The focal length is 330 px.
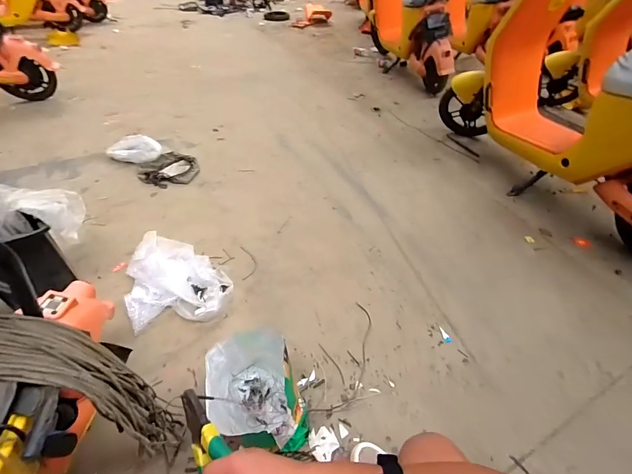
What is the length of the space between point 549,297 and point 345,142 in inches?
51.75

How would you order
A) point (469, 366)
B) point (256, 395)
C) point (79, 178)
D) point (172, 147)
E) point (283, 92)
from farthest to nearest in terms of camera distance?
1. point (283, 92)
2. point (172, 147)
3. point (79, 178)
4. point (469, 366)
5. point (256, 395)

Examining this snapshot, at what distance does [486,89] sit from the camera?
1645 mm

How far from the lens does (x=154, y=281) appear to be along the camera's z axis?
3.759ft

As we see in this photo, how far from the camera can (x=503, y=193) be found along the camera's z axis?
1.64 meters

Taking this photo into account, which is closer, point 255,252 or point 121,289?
point 121,289

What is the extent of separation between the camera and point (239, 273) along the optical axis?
1.23m

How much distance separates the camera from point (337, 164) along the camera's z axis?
189.0 centimetres

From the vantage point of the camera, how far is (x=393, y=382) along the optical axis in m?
0.96

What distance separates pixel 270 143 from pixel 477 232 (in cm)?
126.0

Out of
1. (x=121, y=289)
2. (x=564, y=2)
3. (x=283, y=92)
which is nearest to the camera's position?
(x=121, y=289)

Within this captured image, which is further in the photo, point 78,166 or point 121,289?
point 78,166

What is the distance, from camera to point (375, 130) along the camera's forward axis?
2.15 meters

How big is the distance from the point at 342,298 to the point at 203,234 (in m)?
0.65

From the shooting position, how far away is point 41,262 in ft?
3.20

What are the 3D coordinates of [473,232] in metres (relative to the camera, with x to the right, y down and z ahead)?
(0.675, -0.020, 1.413)

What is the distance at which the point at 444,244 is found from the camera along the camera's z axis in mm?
1409

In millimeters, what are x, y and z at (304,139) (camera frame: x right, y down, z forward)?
(-72, -612, 2062)

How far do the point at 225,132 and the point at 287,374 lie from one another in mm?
1710

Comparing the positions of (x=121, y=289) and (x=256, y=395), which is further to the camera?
(x=121, y=289)

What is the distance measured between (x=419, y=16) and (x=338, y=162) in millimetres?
1259

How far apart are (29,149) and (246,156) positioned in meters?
1.19

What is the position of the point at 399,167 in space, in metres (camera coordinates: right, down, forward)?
(0.462, -0.385, 1.826)
